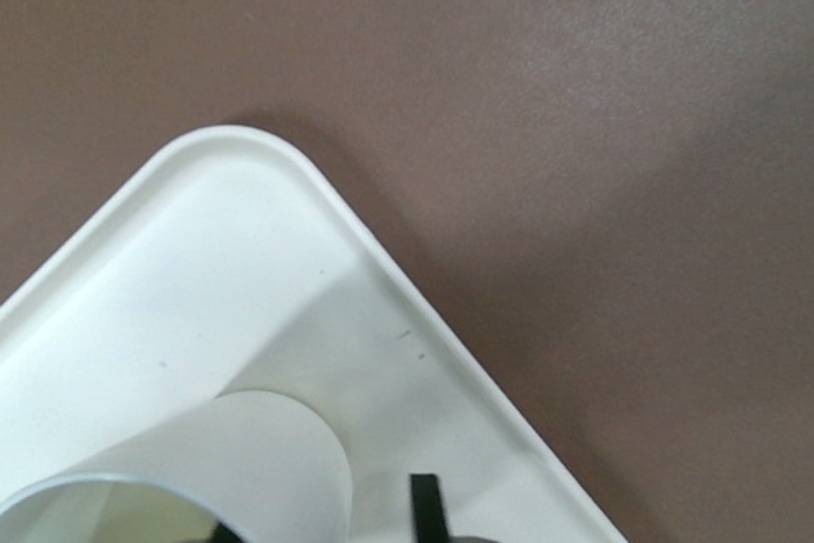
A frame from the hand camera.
[request] Looking at the image, how far left or right of the fingertips is the tray at (178,273)? Roughly is fine.
[reply] I'd say 0.05 m to the left.
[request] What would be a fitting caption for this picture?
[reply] White tray and round container from above
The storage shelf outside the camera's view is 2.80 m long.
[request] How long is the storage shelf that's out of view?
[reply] 2.80 m
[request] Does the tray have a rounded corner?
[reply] Yes, the tray's corner is rounded.
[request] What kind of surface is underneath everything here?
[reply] Everything is on a plain brown surface.
